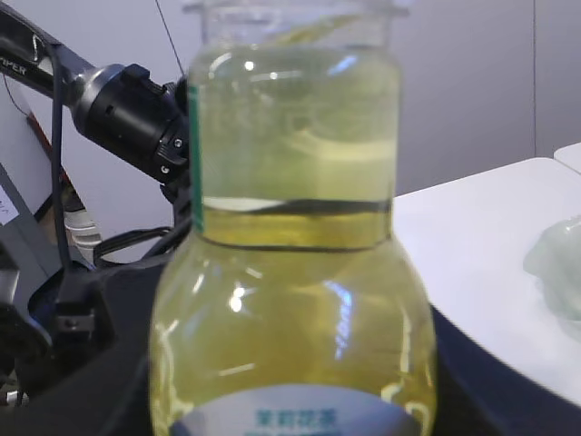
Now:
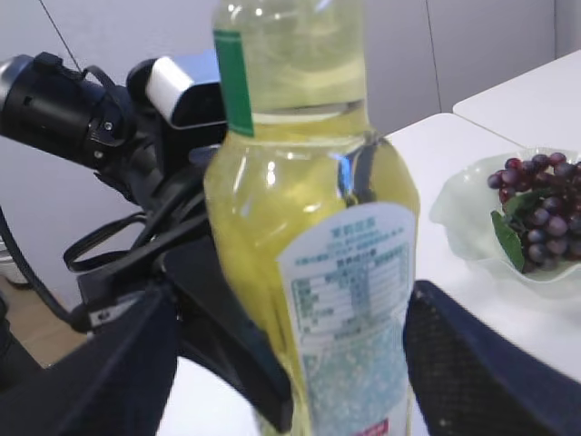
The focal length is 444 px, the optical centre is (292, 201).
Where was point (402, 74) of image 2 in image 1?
[498, 113]
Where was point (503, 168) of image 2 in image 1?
out of view
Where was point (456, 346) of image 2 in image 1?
on the gripper
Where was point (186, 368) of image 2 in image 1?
hidden
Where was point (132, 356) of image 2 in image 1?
on the gripper
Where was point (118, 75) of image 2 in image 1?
hidden
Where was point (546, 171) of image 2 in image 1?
out of view
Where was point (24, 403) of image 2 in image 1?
on the gripper
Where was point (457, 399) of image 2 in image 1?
on the gripper
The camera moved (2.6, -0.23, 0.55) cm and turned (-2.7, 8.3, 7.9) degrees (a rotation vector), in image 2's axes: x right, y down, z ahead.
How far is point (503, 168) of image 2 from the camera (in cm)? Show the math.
Match in image 1: out of view, so can't triangulate
Estimated depth ≈ 56.7 cm
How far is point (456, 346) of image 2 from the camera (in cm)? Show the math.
Match in image 1: it moves with the camera, so can't triangulate
Estimated depth ≈ 8.9 cm
